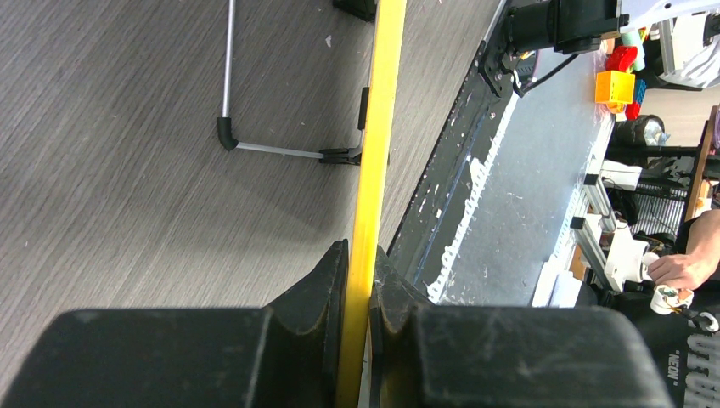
### Which is further off, point column 599, row 62 or point column 437, row 268?
point column 599, row 62

### How far from point column 150, row 122 is point column 249, row 240 in inches? Digits only.
4.6

### Looking at this photo, what's the depth of point column 249, row 240 in inches? Digits only.
12.3

